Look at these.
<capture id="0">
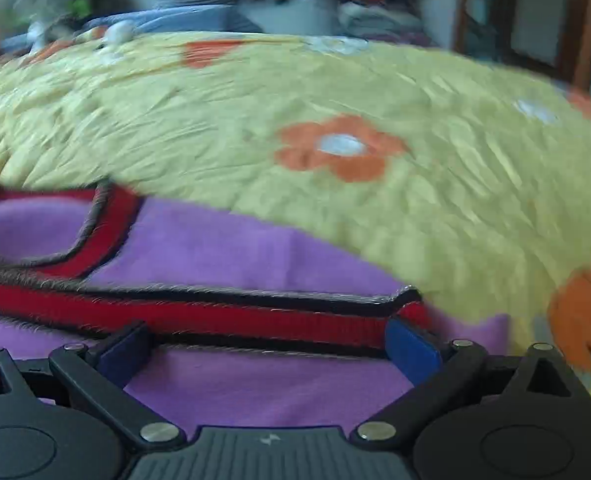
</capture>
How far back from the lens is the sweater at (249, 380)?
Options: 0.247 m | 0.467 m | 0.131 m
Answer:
0.131 m
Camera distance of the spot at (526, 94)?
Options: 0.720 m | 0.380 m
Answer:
0.380 m
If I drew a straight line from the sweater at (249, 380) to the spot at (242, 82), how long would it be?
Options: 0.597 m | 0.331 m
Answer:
0.331 m
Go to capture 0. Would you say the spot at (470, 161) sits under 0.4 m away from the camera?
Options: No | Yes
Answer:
Yes
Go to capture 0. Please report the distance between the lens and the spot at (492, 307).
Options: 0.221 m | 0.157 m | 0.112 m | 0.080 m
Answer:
0.157 m
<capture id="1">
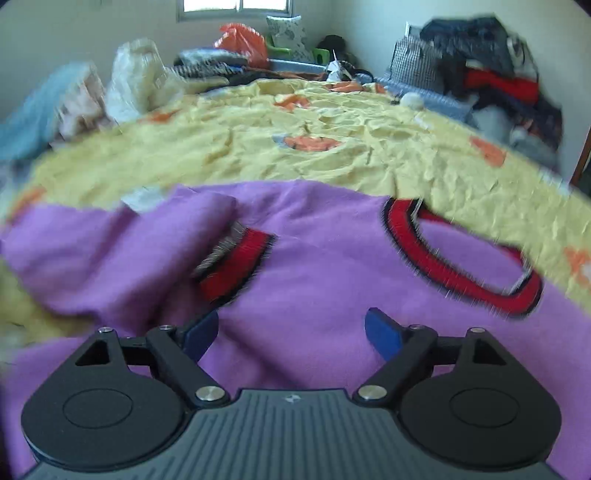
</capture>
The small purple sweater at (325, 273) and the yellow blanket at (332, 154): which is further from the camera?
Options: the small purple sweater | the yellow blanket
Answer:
the yellow blanket
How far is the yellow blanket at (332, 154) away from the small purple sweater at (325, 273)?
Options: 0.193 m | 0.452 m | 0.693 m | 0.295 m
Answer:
0.193 m
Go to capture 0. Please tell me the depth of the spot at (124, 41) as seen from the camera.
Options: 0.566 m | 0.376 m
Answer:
0.566 m
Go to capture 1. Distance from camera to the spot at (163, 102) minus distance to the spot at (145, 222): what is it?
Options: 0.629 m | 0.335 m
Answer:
0.335 m
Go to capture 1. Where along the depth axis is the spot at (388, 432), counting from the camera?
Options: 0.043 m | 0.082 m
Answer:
0.043 m
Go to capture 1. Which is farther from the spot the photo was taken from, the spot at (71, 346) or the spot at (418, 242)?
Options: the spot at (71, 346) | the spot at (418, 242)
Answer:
the spot at (418, 242)
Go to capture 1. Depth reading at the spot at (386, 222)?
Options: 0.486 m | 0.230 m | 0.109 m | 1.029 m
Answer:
0.230 m
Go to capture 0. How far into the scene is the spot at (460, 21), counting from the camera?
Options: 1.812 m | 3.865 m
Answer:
1.812 m
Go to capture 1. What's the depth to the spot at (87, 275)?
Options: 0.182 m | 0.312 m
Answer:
0.182 m
